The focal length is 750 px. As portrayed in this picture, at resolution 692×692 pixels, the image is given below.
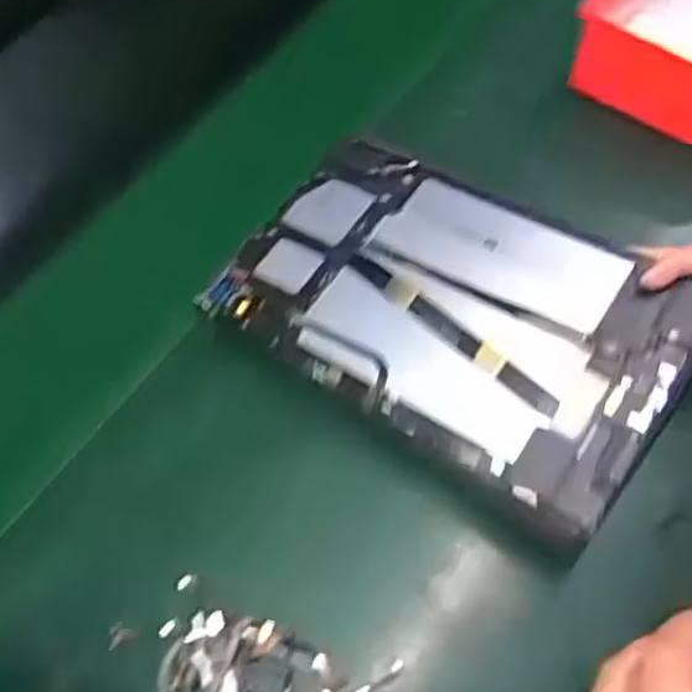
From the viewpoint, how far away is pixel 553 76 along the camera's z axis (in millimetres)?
586

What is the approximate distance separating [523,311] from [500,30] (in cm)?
29.8

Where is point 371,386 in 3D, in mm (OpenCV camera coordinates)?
(13, 21, 393)

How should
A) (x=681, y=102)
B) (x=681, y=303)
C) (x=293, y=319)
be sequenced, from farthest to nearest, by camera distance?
1. (x=681, y=102)
2. (x=293, y=319)
3. (x=681, y=303)

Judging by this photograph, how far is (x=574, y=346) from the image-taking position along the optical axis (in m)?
0.384

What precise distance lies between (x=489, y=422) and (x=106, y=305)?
27.8 cm

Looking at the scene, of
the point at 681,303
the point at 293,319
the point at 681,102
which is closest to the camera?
the point at 681,303

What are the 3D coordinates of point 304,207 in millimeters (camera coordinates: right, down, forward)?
(-25, -85, 462)

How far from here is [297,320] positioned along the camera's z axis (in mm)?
422

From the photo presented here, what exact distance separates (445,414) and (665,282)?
133 millimetres

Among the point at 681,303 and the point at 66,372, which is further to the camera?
the point at 66,372

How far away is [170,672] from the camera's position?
1.195 feet

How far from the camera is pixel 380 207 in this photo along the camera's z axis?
1.483ft

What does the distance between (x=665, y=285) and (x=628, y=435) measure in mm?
84

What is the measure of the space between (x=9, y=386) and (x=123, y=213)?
0.134 meters

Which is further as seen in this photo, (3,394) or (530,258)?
(3,394)

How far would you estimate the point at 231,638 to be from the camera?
1.198ft

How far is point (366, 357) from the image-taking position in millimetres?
402

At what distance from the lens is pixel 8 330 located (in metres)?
0.490

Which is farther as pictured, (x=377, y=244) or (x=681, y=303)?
(x=377, y=244)

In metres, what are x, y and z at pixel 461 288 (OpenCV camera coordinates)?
(0.064, -0.032, 0.414)

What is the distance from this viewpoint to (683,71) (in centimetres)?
46.3

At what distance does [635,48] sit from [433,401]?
27.3 cm
